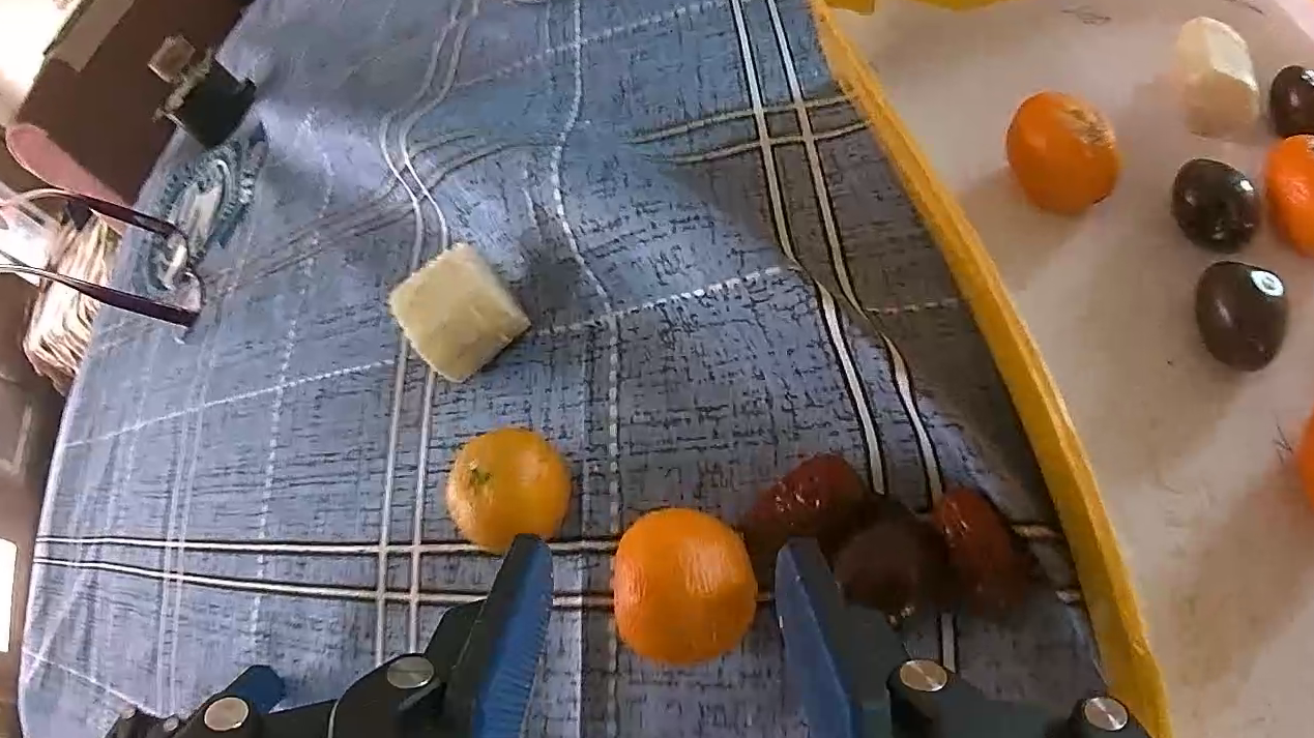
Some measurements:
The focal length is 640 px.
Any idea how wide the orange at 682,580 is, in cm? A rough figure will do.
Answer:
~3 centimetres.
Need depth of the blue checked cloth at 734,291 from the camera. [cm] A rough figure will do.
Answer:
~16 centimetres.
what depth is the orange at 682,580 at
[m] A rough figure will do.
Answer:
~0.13 metres.
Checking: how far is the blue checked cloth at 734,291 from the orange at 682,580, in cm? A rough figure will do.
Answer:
~8 centimetres.
